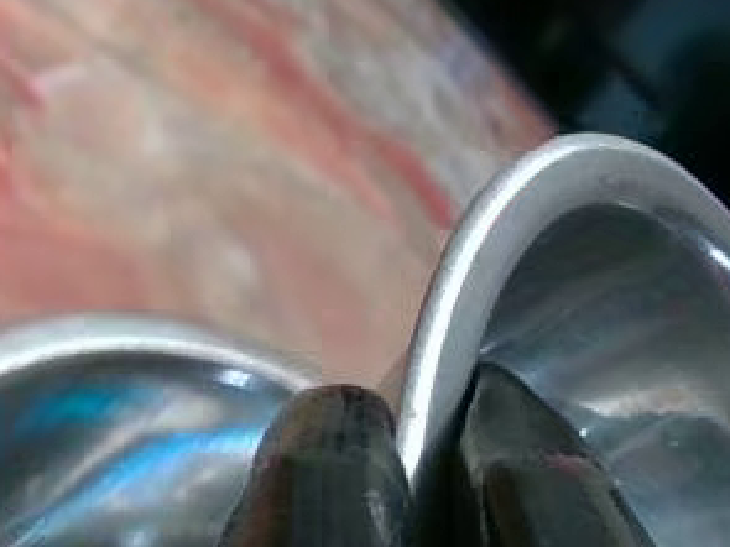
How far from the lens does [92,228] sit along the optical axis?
0.838ft

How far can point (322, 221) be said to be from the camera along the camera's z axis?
363 mm

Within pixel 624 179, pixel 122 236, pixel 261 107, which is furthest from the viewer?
pixel 261 107

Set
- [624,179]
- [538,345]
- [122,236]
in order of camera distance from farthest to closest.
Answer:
1. [122,236]
2. [538,345]
3. [624,179]

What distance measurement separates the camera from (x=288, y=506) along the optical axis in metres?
0.067

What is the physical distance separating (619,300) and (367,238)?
0.754ft

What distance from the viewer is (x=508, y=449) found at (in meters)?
0.080

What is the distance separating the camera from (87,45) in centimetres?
32.0

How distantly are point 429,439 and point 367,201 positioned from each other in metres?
0.325

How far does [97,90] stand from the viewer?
11.97 inches

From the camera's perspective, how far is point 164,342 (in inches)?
6.48

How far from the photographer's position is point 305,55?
470 mm

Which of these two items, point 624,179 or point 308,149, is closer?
point 624,179

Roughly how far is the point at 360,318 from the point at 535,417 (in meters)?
0.247

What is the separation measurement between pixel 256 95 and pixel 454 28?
0.394 meters

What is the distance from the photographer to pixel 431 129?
0.548 meters

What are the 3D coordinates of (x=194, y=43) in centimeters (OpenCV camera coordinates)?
(-6.4, -8.6, 38.4)

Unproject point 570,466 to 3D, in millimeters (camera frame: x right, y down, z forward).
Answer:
(15, 15, 74)

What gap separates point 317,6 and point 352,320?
26.7 cm

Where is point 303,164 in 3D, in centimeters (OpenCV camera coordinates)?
(-2.3, -4.0, 38.4)

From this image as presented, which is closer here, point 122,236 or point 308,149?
point 122,236

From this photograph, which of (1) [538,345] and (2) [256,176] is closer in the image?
(1) [538,345]

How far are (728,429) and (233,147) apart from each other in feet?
0.720
